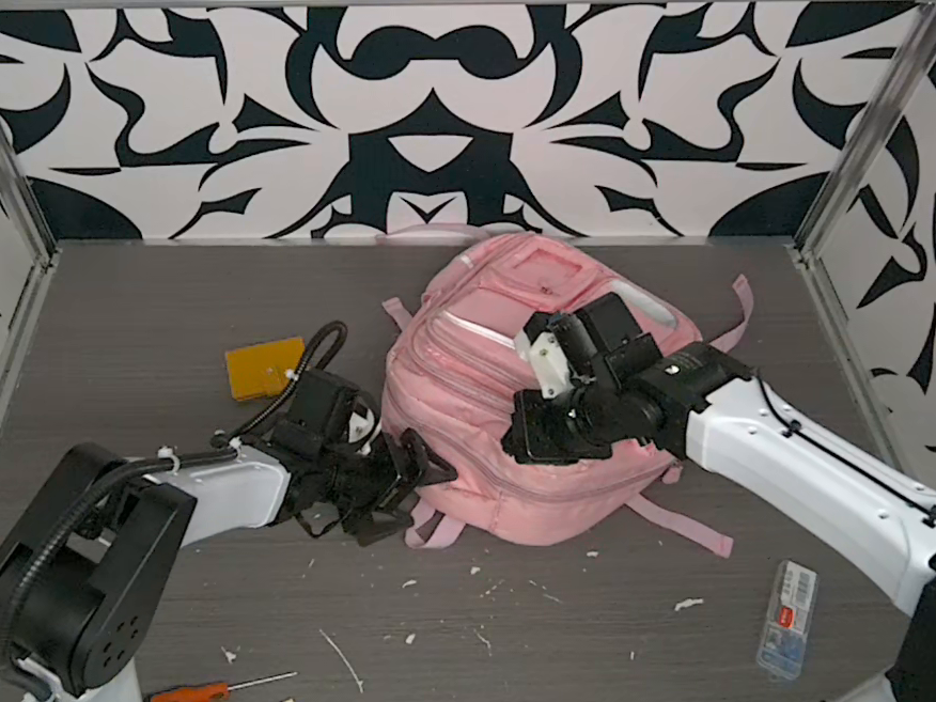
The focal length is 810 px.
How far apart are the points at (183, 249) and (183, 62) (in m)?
0.314
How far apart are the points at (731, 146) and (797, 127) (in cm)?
9.0
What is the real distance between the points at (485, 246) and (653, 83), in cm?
31.1
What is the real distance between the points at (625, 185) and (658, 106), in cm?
13.6
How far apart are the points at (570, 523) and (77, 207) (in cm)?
85.9
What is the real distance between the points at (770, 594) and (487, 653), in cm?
31.8
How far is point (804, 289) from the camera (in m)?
1.234
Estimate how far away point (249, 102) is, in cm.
110.5
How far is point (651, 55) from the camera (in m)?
1.057
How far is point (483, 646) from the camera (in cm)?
86.0
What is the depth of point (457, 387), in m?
0.880
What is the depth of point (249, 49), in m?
1.042
